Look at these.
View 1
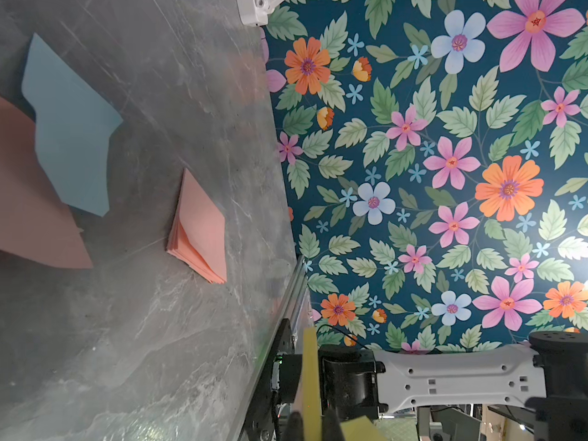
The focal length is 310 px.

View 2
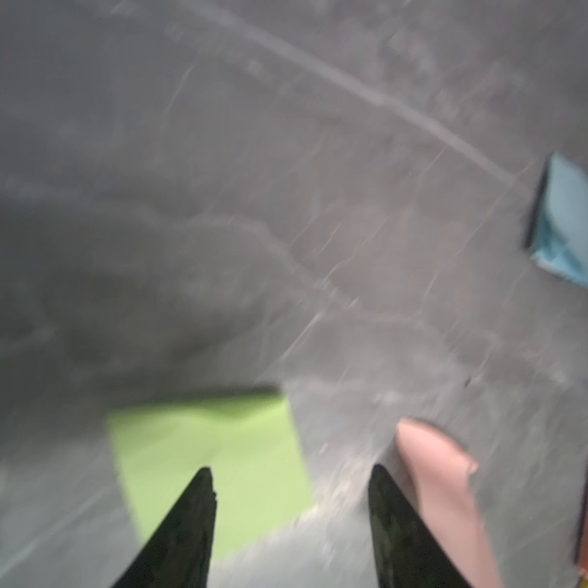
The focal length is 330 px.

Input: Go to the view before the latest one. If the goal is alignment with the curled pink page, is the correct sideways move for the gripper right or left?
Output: Left
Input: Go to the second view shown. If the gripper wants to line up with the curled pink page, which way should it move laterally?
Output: Right
